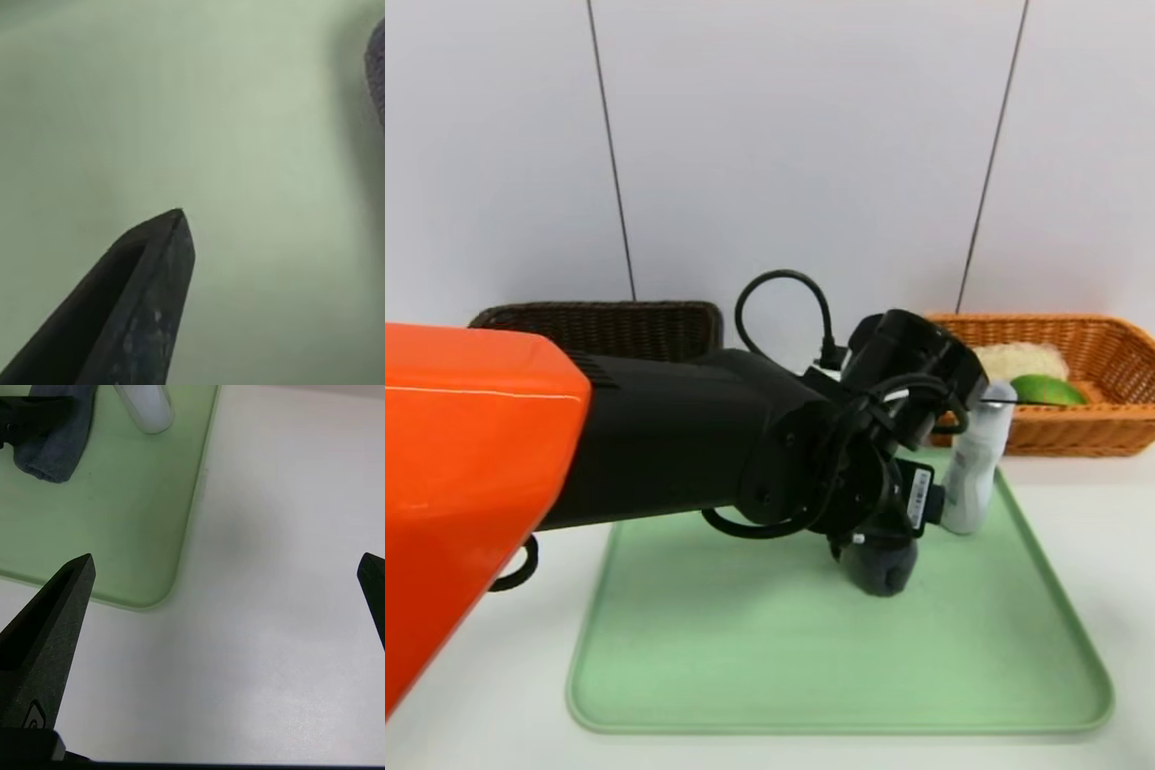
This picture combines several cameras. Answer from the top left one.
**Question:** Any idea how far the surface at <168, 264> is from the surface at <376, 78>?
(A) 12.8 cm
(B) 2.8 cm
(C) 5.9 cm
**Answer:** C

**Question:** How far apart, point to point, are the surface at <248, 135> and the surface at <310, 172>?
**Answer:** 1.6 cm

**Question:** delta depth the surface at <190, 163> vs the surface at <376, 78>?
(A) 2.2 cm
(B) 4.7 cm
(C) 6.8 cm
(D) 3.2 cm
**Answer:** D

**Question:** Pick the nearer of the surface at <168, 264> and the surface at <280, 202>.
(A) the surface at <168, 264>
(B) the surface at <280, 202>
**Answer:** A

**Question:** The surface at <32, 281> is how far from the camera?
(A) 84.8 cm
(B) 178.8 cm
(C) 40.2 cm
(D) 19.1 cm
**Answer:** D

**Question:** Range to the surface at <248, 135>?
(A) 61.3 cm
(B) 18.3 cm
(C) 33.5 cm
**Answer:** B

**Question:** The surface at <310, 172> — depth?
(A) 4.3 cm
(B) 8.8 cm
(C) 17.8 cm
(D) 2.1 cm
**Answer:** C

